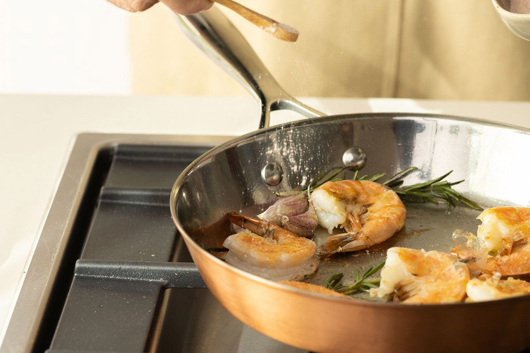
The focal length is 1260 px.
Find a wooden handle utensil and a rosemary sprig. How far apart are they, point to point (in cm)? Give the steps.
Wooden handle utensil: at (259, 19), depth ≈ 62.4 cm
Rosemary sprig: at (408, 192), depth ≈ 65.9 cm
Offset across the image ≈ 11.8 cm
Depth offset = 65.9 - 62.4 = 3.5 cm
Distance = √(offset across the image² + depth offset²) = √(11.8² + 3.5²) = 12.3 cm
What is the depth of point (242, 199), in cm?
65.3
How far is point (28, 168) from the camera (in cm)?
71.6
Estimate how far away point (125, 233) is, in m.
0.637
